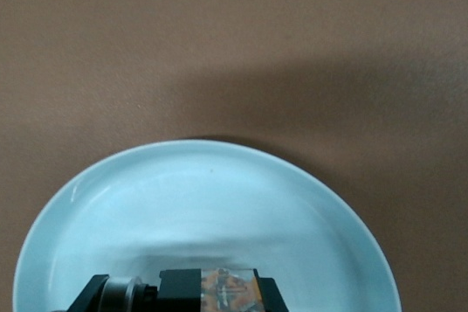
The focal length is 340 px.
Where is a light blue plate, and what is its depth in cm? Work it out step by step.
Location: (189, 203)
Edge pixels: (29, 233), (377, 244)
Size in the image = √((377 - 29)² + (244 - 233)²) = 348 px
True size ≈ 15.8 cm
Distance = focal length · true size / size in the image = 340 · 15.8 / 348 = 15.4 cm
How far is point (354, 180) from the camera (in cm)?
15.6
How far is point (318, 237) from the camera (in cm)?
15.5
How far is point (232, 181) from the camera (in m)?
0.154
